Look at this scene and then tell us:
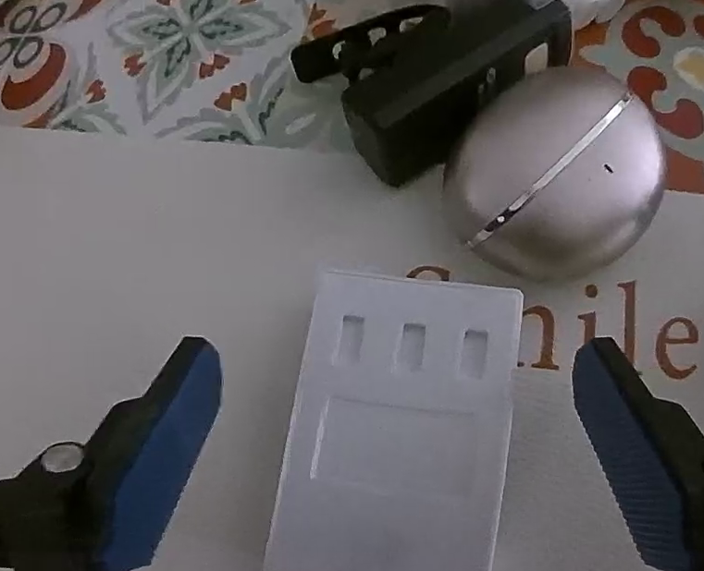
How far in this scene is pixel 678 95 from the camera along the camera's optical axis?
154 mm

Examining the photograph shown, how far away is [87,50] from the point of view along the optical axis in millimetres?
200

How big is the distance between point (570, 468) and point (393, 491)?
0.04 m

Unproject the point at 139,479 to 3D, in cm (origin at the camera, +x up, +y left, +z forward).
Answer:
(-3.0, 3.2, 7.9)

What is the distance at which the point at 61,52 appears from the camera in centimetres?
20.2

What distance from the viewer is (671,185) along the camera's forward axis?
5.73 inches

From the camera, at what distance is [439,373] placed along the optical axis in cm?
12.3

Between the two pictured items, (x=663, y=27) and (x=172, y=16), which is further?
(x=172, y=16)

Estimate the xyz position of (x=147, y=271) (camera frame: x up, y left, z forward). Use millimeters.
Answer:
(3, 60, 161)

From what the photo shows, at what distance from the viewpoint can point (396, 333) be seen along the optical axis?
0.13 m

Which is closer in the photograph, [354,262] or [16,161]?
[354,262]

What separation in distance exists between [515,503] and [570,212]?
2.76 inches

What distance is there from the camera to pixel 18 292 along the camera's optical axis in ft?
0.54

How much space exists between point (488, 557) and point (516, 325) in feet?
0.17

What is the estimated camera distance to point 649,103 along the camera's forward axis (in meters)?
0.15

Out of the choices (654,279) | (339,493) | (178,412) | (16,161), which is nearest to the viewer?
(178,412)

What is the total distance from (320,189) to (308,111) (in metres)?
0.03

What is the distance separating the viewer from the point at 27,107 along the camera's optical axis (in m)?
0.19

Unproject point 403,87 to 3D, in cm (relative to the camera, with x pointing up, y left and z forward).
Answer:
(5.0, -1.3, 13.7)

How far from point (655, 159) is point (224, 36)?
0.15m

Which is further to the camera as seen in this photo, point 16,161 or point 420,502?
point 16,161

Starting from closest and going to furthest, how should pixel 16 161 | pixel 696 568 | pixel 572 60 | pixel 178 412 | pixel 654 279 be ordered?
pixel 696 568 → pixel 178 412 → pixel 654 279 → pixel 572 60 → pixel 16 161

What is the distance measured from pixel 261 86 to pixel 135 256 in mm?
69
